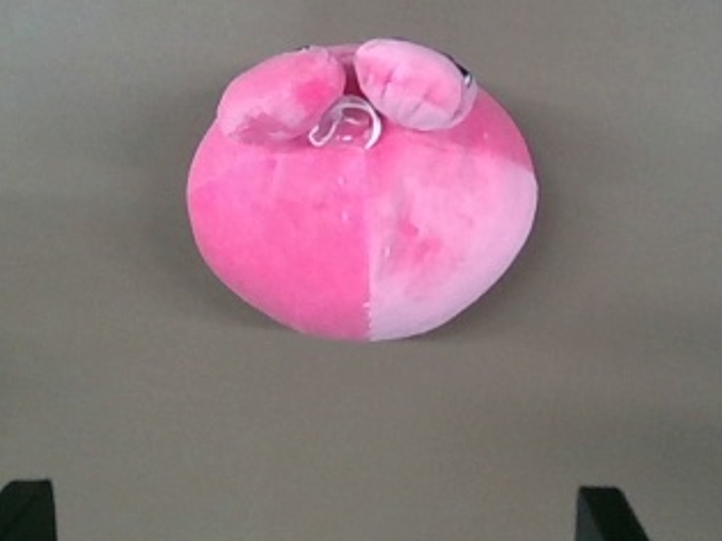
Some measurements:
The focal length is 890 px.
Query: Estimate the distance between the camera and pixel (308, 255). A rough figure will do.
Result: It's 437 mm away.
Query: For the log: distance between pixel (335, 195) and pixel (3, 99)? A rough figure will do.
Result: It's about 262 mm.
Query: Could you tell me how far apart pixel (308, 255) and pixel (65, 322) really are? A rough figure will do.
Result: That's roughly 221 mm.
